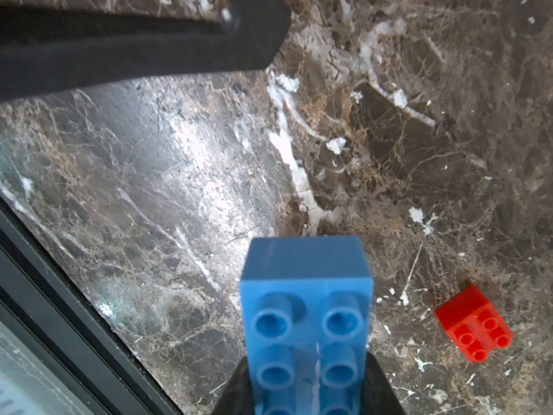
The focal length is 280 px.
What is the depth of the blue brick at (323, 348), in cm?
7.3
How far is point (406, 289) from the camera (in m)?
0.187
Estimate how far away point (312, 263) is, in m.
0.071
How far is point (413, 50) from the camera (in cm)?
14.1
